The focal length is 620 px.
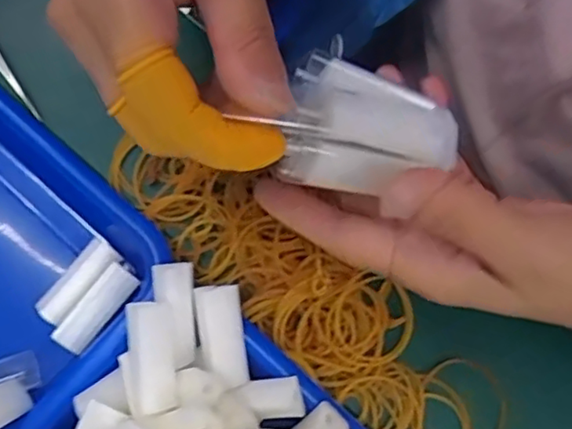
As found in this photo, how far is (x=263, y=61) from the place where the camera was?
193mm

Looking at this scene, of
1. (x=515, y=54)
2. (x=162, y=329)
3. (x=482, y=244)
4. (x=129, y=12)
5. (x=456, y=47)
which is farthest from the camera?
(x=456, y=47)

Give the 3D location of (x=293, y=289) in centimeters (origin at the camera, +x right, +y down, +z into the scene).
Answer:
(0.4, 3.7, 30.0)

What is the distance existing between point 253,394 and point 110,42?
0.541ft

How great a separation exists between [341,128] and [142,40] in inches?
3.09

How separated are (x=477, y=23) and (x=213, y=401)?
8.61 inches

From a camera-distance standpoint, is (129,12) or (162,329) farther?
(162,329)

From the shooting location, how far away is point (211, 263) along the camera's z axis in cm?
30.9

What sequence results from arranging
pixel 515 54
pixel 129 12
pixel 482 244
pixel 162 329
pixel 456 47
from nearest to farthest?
pixel 129 12 < pixel 482 244 < pixel 162 329 < pixel 515 54 < pixel 456 47

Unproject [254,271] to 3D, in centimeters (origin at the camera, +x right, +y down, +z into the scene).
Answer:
(-1.6, 2.8, 30.4)

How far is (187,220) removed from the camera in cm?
32.0

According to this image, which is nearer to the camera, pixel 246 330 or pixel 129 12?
pixel 129 12

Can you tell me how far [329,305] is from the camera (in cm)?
30.7

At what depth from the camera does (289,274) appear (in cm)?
30.4

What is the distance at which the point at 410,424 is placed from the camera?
0.302 meters

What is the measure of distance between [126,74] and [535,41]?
0.197 metres

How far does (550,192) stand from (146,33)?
0.792 feet

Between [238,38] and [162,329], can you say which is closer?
[238,38]

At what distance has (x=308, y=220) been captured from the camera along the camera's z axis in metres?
0.255

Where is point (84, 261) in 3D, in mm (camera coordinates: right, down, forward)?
(-98, 23, 296)

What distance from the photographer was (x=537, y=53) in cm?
29.1

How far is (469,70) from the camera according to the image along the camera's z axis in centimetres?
33.5

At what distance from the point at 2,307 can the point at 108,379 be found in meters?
0.127
